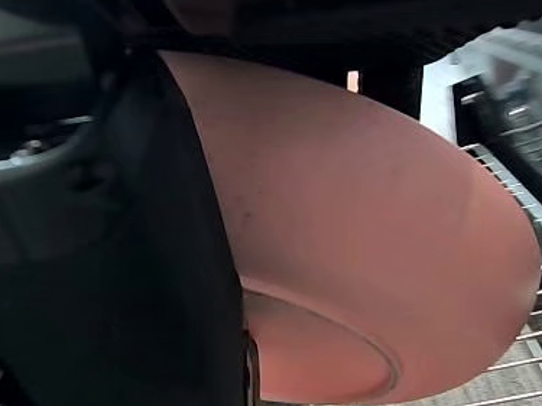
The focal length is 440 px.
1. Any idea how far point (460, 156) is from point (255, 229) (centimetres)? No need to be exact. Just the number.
4
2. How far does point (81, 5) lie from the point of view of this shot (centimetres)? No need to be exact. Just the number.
5
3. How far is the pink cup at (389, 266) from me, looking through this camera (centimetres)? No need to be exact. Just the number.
8
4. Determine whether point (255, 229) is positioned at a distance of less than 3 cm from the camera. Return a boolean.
False
